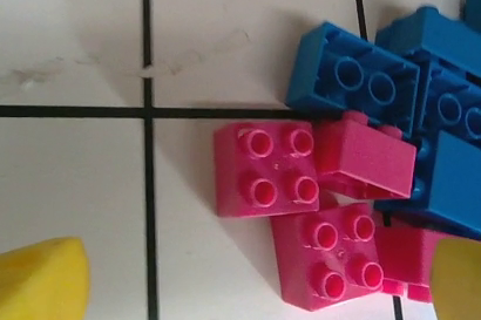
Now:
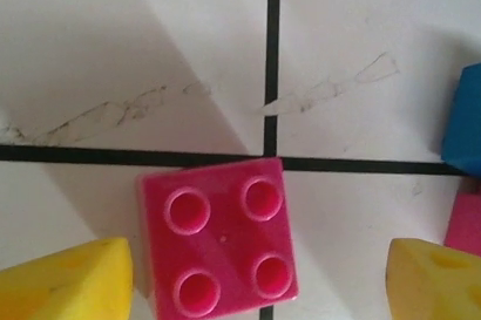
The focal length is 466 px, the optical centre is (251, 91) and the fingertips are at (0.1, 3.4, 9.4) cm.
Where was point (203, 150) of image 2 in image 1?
[94, 104]
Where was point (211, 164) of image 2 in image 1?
[99, 115]
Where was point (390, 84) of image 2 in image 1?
[244, 52]
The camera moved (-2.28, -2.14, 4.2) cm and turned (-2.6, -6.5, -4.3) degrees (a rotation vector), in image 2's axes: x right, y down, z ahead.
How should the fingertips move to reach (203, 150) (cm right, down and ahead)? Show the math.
Match in image 1: (94, 104)
Lens distortion: small
With the camera's turn undone = (94, 104) rotated by (2.6, 6.5, 4.3) degrees = (151, 73)
Shift in y = 73 − 150 = -77 px
Pixels from centre = 73 − 91 = -18 px
Depth = (focal length × move down − pixels from centre × move ahead) ÷ shift = (466 × (-2.14) − (-18) × 4.2) ÷ (-77) = (-997.24 − (-75.6)) ÷ (-77) = -921.64 ÷ (-77) = 12.0 cm
Right of the camera = (x − centre x) × depth ÷ focal length = (203 − 251) × 12.0 ÷ 466 = -1.2 cm
Down from the camera = (y − centre y) × depth ÷ focal length = (150 − 91) × 12.0 ÷ 466 = 1.5 cm
From the fingertips = (right, down, depth) − fingertips = (-1.2, 1.5, 12.0) − (0.1, 3.4, 9.4) = (-1.3, -1.9, 2.6) cm
Would the fingertips close on that exact spot? no
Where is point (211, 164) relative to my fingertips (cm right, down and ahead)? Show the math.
Match in image 1: (99, 115)
Lens distortion: small
With the camera's turn undone = (99, 115) rotated by (2.6, 6.5, 4.3) degrees = (155, 84)
Shift in y = 84 − 164 = -80 px
Pixels from centre = 84 − 91 = -7 px
Depth = (focal length × move down − pixels from centre × move ahead) ÷ shift = (466 × (-2.14) − (-7) × 4.2) ÷ (-80) = (-997.24 − (-29.4)) ÷ (-80) = -967.84 ÷ (-80) = 12.1 cm
Right of the camera = (x − centre x) × depth ÷ focal length = (211 − 251) × 12.1 ÷ 466 = -1.0 cm
Down from the camera = (y − centre y) × depth ÷ focal length = (164 − 91) × 12.1 ÷ 466 = 1.9 cm
From the fingertips = (right, down, depth) − fingertips = (-1.0, 1.9, 12.1) − (0.1, 3.4, 9.4) = (-1.1, -1.5, 2.7) cm
Would the fingertips close on that exact spot? no
